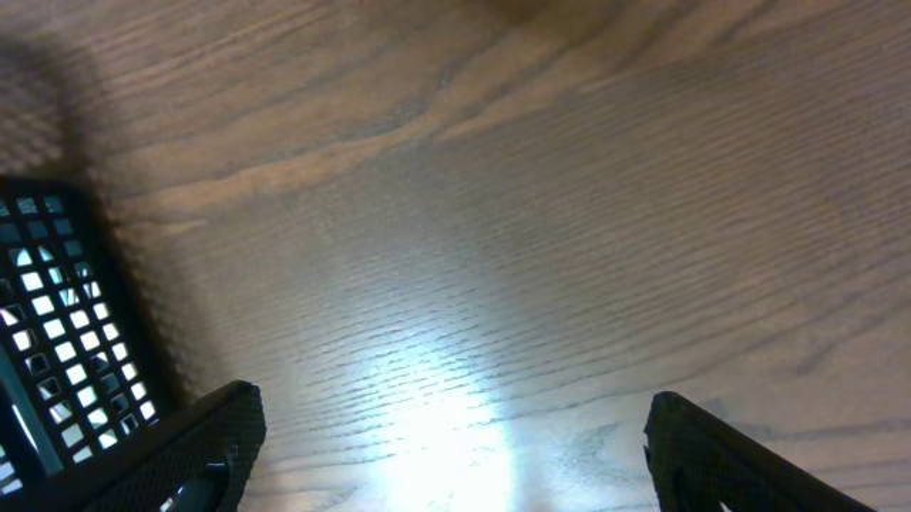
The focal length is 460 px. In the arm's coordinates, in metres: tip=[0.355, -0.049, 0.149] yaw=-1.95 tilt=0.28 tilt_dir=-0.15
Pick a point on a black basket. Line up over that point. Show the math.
Black basket: at (50, 342)
Going straight down, the gripper lands at: (471, 273)
Error right in the picture ≈ -0.196 m
Error up in the picture ≈ -0.026 m
Picture right, in the arm's axes = (cos(yaw), sin(yaw)) = (cos(-1.95), sin(-1.95)) = (-0.370, -0.929)
Picture up, in the arm's axes = (-sin(yaw), cos(yaw)) = (0.929, -0.370)
Move = error right * picture right + error up * picture up = -0.196 * (-0.370, -0.929) + (-0.026) * (0.929, -0.370) = (0.048, 0.192) m
Target = tip + move = (0.355, -0.049) + (0.048, 0.192) = (0.403, 0.143) m
Length of the move = sqrt(0.048^2 + 0.192^2) = 0.198 m
Lined up already (within 0.02 m)? 0.198 >= 0.02, so no
